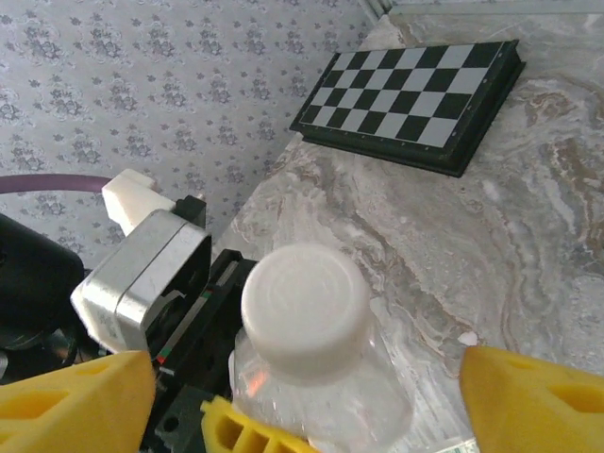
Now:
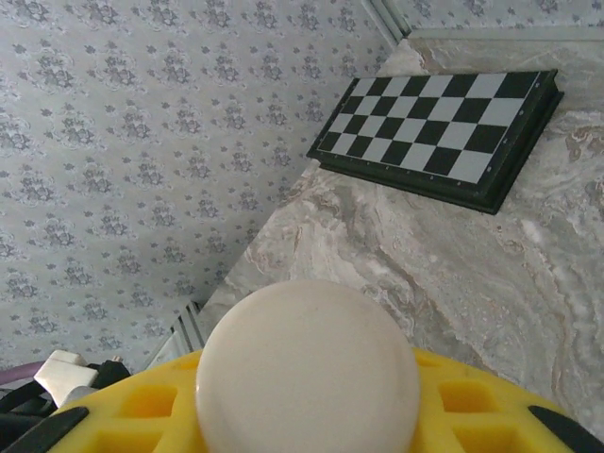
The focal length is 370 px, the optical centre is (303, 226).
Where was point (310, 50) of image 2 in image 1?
[293, 25]
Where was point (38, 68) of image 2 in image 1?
[24, 39]
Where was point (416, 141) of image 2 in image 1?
[390, 110]
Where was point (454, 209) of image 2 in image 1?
[424, 173]
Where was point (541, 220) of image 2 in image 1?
[499, 180]
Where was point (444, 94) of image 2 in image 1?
[417, 66]
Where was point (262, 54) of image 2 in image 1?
[246, 28]
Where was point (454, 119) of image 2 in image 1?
[425, 89]
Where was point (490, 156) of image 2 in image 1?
[455, 121]
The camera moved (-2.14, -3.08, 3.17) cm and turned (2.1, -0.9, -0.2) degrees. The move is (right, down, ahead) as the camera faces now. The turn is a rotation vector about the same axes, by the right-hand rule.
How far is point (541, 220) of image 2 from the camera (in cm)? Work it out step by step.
In image 1: (499, 180)
Lens distortion: small
With the camera's turn undone = (499, 180) rotated by (-2.1, 0.9, 0.2) degrees = (506, 194)
Parallax in x = 506 − 541 = -35 px
Pixels from centre = 506 − 303 = 203 px
Depth = (focal length × move right − pixels from centre × move ahead) ÷ parallax = (370 × (-2.14) − 203 × 3.17) ÷ (-35) = (-791.8 − 643.51) ÷ (-35) = -1435.31 ÷ (-35) = 41.0 cm
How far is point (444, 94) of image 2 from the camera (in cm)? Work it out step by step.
In image 1: (417, 66)
Lens distortion: small
With the camera's turn undone = (417, 66) rotated by (-2.1, 0.9, 0.2) degrees = (422, 82)
Parallax in x = 422 − 444 = -22 px
Pixels from centre = 422 − 303 = 119 px
Depth = (focal length × move right − pixels from centre × move ahead) ÷ parallax = (370 × (-2.14) − 119 × 3.17) ÷ (-22) = (-791.8 − 377.23) ÷ (-22) = -1169.03 ÷ (-22) = 53.1 cm
